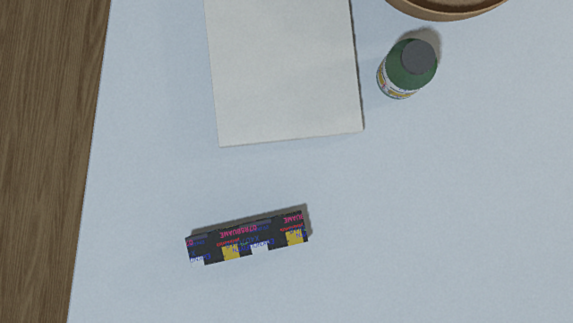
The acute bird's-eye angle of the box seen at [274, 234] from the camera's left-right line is 13°.
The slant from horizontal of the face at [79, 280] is 1°.
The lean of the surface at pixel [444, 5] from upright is 90°.
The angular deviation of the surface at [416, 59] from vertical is 90°.
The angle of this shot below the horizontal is 88°.
